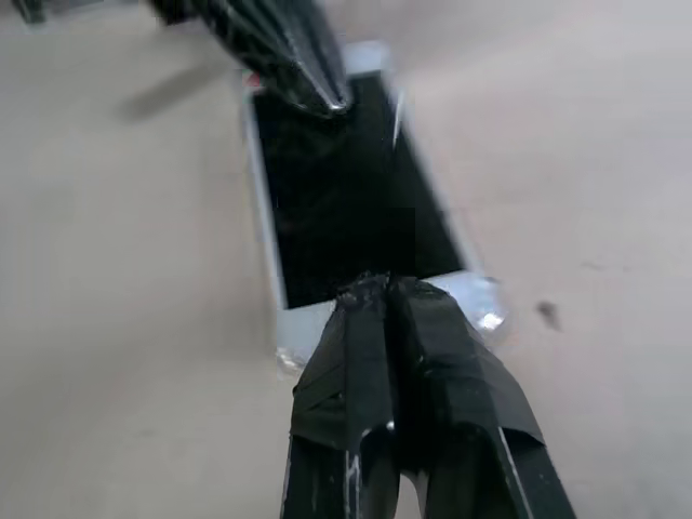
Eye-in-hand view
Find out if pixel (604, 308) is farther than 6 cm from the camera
Yep.
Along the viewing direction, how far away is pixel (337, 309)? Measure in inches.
The camera is 3.2 in from pixel (337, 309).
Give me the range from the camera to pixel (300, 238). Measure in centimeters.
Somewhere near 13.1 cm.
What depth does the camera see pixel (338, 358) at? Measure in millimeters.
Roughly 66 mm.
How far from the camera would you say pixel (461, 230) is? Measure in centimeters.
13.2 cm or so.
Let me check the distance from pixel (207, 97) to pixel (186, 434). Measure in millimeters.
133 mm or so.
